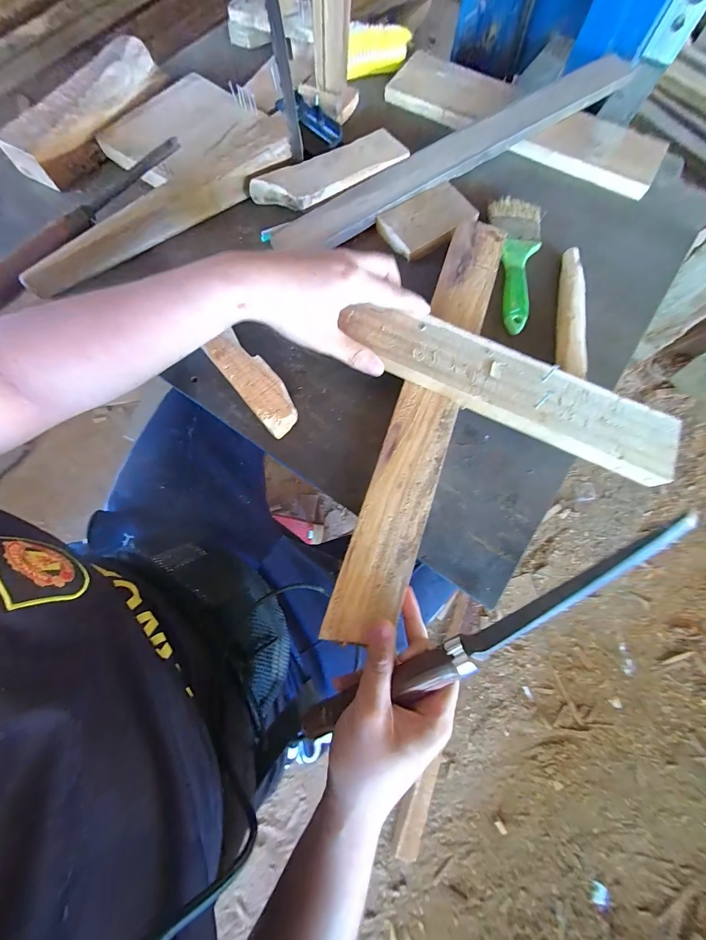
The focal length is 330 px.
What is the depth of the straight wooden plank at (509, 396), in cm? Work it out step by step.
Edge pixels: (340, 314), (675, 459)
True size across the line of sight: about 35.5 cm
Size in the image = sqrt((675 - 340)^2 + (459 - 314)^2) = 365 px
Distance = focal length * true size / size in the image = 330 * 35.5 / 365 = 32.1 cm
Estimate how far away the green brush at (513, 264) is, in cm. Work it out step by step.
Edge pixels: (509, 196), (512, 336)
True size across the line of sight: about 17.1 cm
Size in the image = sqrt((512 - 509)^2 + (336 - 196)^2) = 140 px
Distance = focal length * true size / size in the image = 330 * 17.1 / 140 = 40.3 cm
